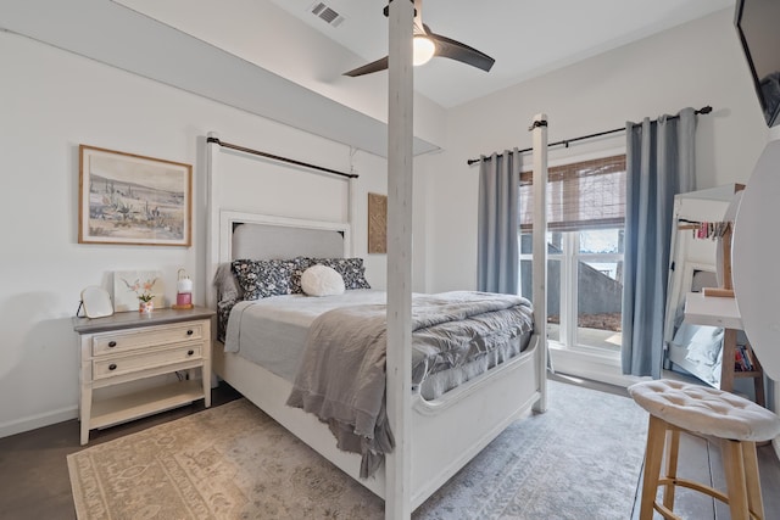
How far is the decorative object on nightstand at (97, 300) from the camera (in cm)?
214.3
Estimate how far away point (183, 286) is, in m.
2.475
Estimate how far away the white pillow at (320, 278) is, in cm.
281.9
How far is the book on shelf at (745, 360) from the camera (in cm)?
207.4
